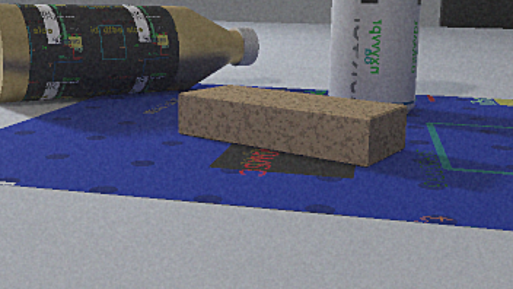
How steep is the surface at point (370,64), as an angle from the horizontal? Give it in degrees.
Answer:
90
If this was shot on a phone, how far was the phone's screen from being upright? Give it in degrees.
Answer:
13
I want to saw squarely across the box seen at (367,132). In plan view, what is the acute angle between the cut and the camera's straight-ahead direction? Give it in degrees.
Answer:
33
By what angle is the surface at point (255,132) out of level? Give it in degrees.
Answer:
90
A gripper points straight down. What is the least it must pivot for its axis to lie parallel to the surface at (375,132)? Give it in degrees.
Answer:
0
